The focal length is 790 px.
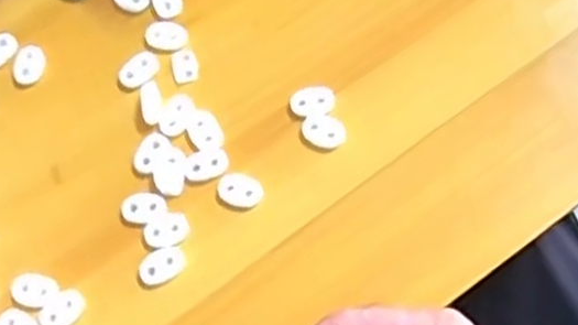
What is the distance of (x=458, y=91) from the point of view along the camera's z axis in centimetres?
44.4

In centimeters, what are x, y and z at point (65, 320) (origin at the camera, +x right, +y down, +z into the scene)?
(-11.2, 7.9, 40.7)

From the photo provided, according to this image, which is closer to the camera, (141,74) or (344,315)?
(344,315)

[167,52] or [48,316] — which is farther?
[167,52]

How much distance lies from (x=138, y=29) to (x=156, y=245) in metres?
0.129

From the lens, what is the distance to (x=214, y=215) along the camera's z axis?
0.416m

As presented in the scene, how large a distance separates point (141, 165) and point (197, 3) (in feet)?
0.335

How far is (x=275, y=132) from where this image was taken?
428 millimetres

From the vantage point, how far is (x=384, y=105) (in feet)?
1.442

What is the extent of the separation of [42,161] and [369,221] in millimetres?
182

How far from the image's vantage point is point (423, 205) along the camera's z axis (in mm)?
426

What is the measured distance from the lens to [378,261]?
413 mm

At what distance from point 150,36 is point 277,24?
0.073m

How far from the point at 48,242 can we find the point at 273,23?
0.171 m

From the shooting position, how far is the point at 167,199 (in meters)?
0.420

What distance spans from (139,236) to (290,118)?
0.100 m

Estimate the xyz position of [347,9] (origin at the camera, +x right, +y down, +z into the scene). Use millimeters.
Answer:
(34, -89, 456)

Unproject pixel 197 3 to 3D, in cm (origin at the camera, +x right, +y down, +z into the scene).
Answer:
(-5.3, -9.2, 45.8)

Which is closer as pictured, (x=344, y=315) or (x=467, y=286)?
(x=344, y=315)

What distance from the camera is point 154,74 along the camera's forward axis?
44.2cm

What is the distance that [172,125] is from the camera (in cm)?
43.2

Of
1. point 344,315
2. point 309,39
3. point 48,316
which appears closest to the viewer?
point 344,315

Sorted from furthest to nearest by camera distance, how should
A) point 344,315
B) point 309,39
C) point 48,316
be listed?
point 309,39
point 48,316
point 344,315
